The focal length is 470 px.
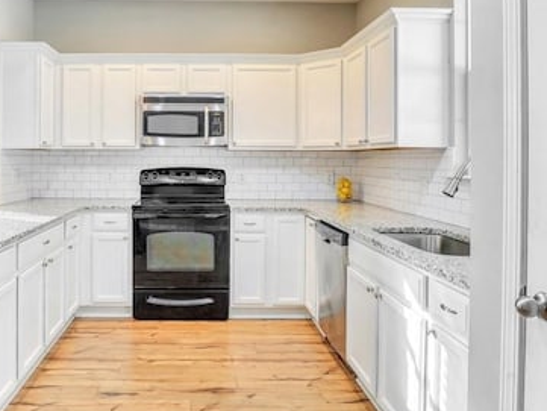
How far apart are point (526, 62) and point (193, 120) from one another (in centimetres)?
293

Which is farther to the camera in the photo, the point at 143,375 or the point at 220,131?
the point at 220,131

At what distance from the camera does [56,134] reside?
3.70 meters

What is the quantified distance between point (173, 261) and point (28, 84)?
181 cm

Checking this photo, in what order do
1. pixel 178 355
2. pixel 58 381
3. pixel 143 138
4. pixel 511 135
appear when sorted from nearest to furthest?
pixel 511 135, pixel 58 381, pixel 178 355, pixel 143 138

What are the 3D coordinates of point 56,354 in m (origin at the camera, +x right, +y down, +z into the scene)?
(-1.43, 0.98, 2.95)

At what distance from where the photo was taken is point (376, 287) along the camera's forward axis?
2451 mm

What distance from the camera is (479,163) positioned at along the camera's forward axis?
1.41m

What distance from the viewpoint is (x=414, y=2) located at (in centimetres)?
331

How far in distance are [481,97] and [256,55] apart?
9.42ft

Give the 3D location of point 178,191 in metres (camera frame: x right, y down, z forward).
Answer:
(-0.87, -0.13, 4.13)

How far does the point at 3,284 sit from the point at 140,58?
7.89 ft

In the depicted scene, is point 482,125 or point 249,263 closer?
point 482,125

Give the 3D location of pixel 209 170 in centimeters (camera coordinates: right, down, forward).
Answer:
(-60, -32, 420)

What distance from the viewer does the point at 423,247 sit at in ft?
9.27

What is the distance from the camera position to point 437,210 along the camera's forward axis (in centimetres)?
308

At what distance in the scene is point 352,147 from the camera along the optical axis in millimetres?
3675

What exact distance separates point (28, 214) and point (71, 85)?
4.62ft

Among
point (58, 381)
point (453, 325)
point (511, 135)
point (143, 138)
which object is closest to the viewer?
point (511, 135)

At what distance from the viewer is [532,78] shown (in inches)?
48.0

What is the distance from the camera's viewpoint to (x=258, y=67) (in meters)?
3.99

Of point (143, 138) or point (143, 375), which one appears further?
point (143, 138)

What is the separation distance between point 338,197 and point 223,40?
1814 millimetres
